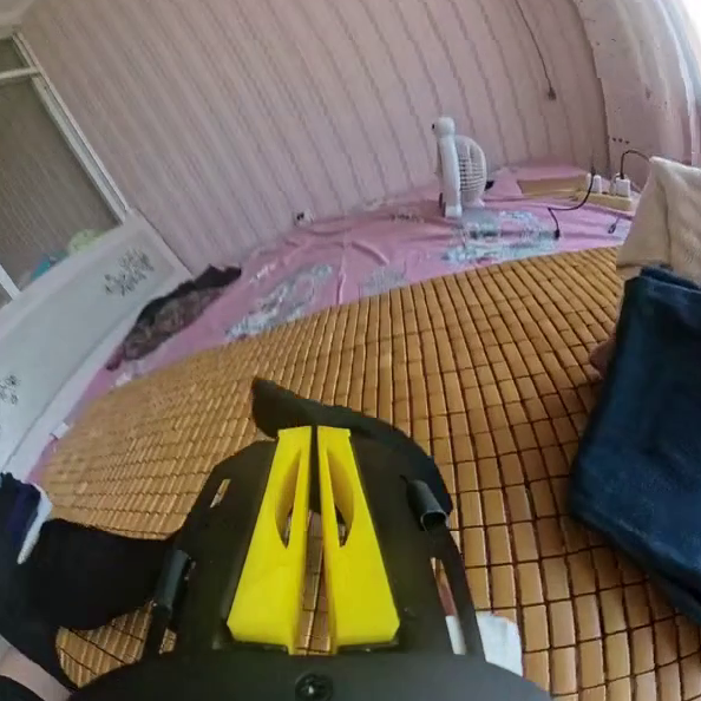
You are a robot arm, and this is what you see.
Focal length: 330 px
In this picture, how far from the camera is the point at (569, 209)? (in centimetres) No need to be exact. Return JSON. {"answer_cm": 85}
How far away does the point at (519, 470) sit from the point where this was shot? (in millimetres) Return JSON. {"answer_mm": 313}
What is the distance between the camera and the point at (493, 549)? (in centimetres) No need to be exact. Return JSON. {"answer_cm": 26}
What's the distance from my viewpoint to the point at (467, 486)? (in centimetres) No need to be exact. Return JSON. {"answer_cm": 32}
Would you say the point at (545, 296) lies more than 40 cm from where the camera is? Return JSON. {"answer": true}
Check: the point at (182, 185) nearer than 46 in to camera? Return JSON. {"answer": false}
